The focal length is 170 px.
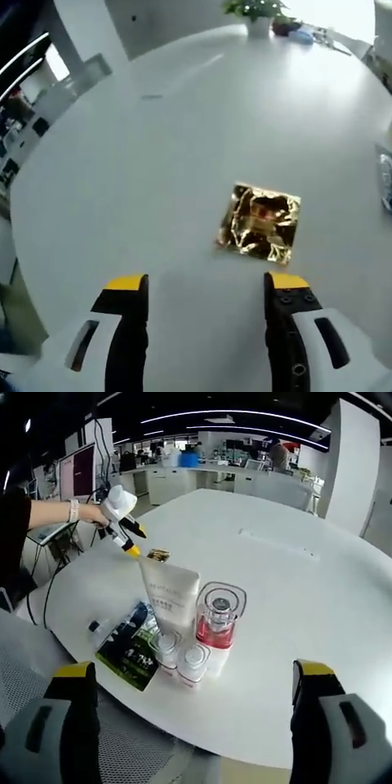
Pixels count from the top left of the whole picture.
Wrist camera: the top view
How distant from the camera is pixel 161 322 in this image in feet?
0.376

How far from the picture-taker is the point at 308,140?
0.563 feet

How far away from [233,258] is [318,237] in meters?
0.078

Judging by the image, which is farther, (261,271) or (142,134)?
(142,134)

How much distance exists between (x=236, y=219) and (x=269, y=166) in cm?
6.8

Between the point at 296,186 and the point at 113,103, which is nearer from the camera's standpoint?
the point at 296,186

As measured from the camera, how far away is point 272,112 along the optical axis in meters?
0.208

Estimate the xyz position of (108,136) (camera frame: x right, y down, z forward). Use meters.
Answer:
(-0.157, -0.107, 0.270)

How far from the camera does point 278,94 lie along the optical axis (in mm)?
230

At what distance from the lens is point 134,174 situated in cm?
20.3

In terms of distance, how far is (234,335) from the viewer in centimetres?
9.9

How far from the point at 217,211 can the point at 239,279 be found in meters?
0.062

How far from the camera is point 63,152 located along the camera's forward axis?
1.003ft

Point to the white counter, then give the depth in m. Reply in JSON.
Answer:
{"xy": [168, 162], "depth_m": 0.198}

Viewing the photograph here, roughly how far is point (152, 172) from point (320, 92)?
330 mm

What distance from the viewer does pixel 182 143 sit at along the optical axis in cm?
21.0

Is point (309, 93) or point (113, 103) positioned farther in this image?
point (113, 103)

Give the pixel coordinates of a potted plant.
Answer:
[253, 10]

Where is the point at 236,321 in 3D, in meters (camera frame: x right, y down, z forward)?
(0.030, 0.096, 0.105)
